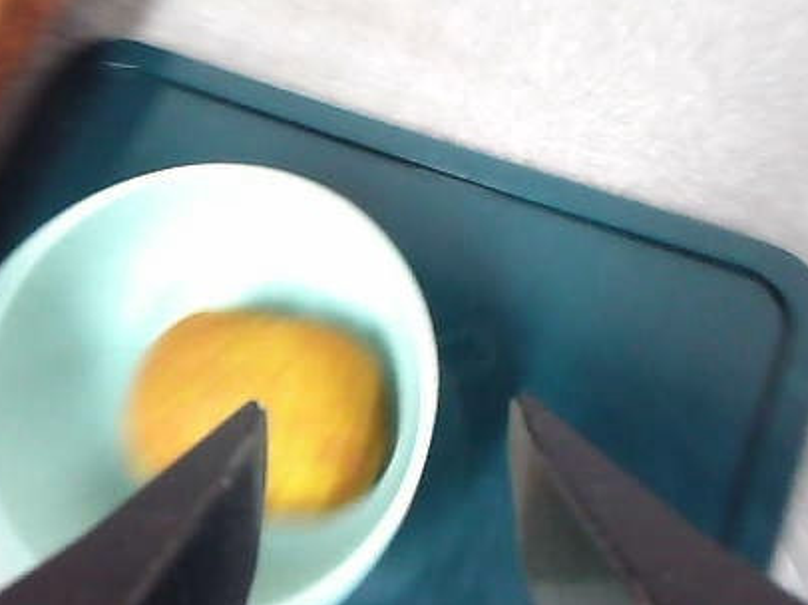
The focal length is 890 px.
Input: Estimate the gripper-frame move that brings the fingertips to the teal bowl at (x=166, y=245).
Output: 65 millimetres left, then 33 millimetres down, then 140 millimetres forward
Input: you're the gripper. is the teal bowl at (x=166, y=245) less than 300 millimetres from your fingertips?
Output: yes
